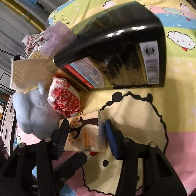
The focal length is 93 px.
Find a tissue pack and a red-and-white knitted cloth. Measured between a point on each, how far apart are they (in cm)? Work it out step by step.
Tissue pack: pixel (86, 132), depth: about 10.6 cm
Red-and-white knitted cloth: pixel (65, 98), depth: about 11.9 cm
Difference across the image: about 5.0 cm
Depth difference = 11.9 - 10.6 = 1.3 cm
Distance = sqrt(difference across the image^2 + depth difference^2) = sqrt(5.0^2 + 1.3^2) = 5.2 cm
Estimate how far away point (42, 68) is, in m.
0.131
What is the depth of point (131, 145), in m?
0.065
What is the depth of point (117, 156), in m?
0.061
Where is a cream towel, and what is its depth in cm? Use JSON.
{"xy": [30, 74], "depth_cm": 11.9}
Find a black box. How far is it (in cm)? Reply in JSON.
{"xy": [117, 49], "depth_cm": 6.6}
